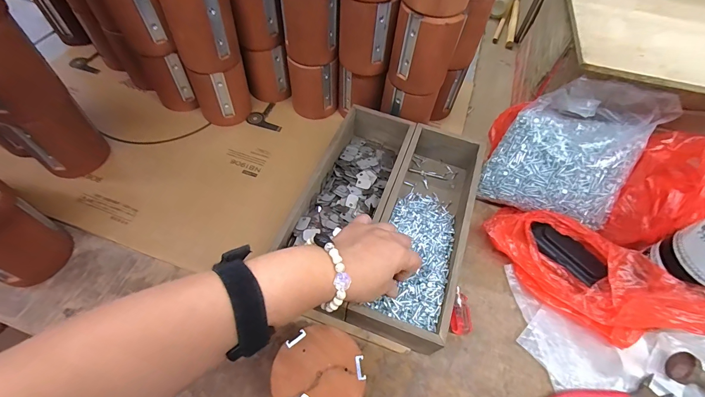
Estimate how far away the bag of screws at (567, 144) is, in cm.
43.1
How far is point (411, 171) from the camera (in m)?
0.384
